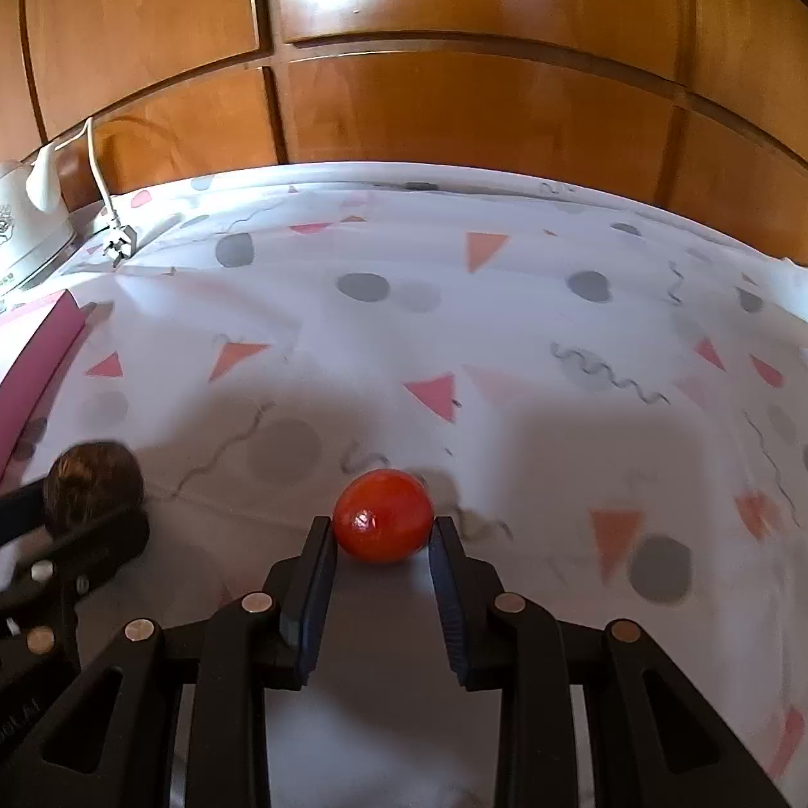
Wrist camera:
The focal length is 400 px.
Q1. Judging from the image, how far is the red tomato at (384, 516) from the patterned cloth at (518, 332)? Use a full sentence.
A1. As the crow flies, the red tomato at (384, 516) to the patterned cloth at (518, 332) is 0.128 m.

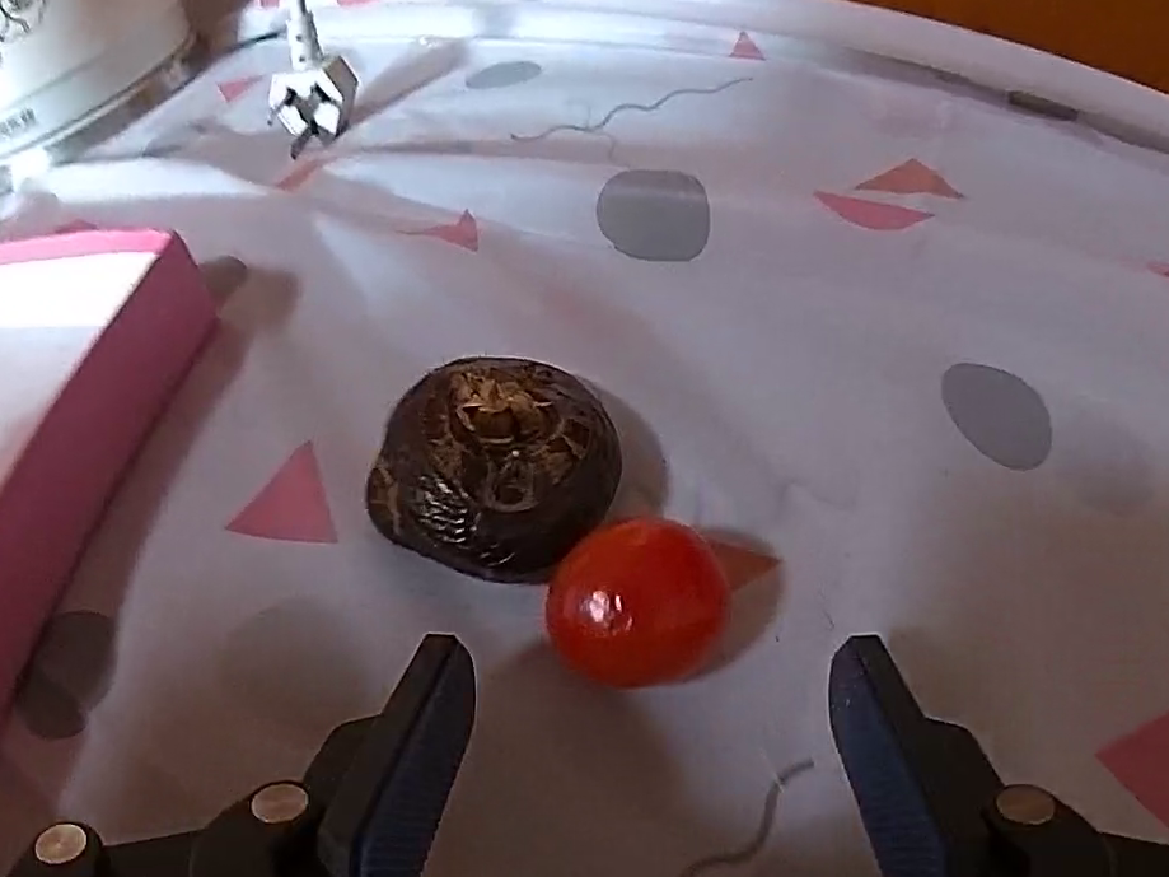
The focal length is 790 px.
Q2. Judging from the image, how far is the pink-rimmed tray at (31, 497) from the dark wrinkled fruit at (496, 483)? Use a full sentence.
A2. As the crow flies, the pink-rimmed tray at (31, 497) to the dark wrinkled fruit at (496, 483) is 0.100 m.

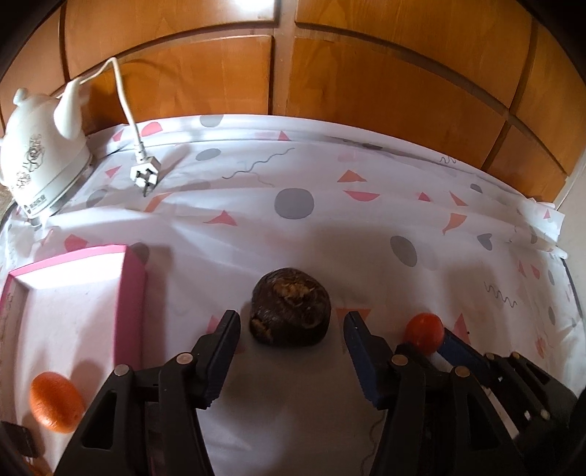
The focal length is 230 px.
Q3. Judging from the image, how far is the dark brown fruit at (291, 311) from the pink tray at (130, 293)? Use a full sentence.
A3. As the crow flies, the dark brown fruit at (291, 311) to the pink tray at (130, 293) is 0.093 m.

